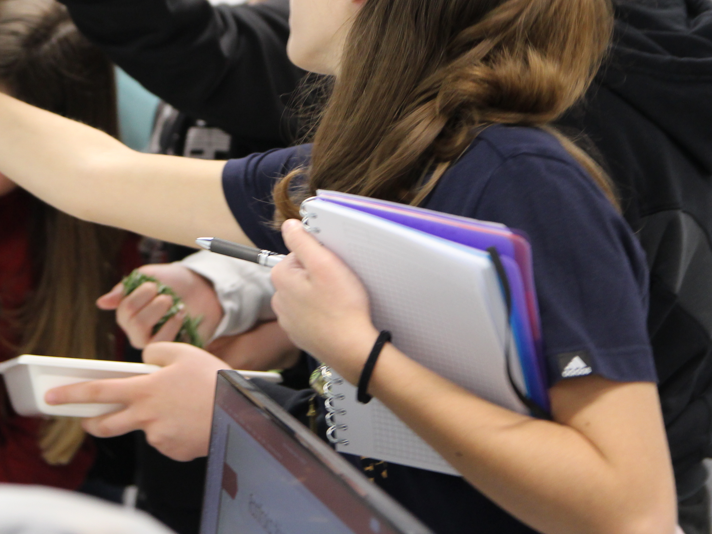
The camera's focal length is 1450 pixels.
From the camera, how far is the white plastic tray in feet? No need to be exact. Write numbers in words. Four feet
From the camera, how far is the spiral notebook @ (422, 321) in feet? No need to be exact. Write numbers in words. Three feet
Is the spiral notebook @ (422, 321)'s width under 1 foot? Yep
